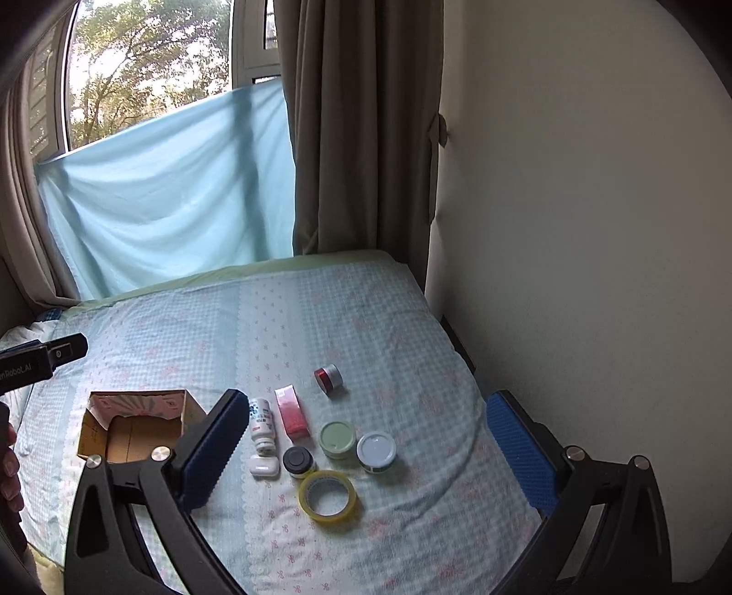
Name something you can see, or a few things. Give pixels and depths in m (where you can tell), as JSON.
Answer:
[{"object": "white case", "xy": [264, 466], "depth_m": 0.436}, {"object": "green jar", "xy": [337, 440], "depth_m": 0.461}, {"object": "open cardboard box", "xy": [94, 430]}, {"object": "red carton", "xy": [292, 414], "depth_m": 0.492}, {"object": "white bottle", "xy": [262, 426], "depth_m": 0.468}, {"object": "yellow tape roll", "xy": [327, 497], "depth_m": 0.411}]

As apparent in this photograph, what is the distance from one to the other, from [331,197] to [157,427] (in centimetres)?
80.4

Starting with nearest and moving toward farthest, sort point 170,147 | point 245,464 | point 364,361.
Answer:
point 245,464 < point 364,361 < point 170,147

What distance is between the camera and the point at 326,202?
0.83 m

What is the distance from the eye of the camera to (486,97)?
1.683ft

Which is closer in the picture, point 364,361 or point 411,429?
point 411,429

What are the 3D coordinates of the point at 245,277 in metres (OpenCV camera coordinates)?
(-0.385, -0.112, 0.839)

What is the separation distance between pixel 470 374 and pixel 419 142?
688 mm

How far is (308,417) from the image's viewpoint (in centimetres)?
52.9

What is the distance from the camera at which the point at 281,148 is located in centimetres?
86.6

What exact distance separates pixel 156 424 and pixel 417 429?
1.891 feet

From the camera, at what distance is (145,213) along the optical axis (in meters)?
0.82

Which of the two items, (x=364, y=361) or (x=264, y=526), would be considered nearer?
(x=264, y=526)

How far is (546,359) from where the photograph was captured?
53.5 cm

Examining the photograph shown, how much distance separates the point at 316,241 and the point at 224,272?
1.109 feet

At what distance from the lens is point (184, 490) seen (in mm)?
55

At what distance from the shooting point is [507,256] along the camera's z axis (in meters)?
0.62

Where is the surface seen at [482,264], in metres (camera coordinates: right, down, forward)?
(0.323, -0.132, 0.722)
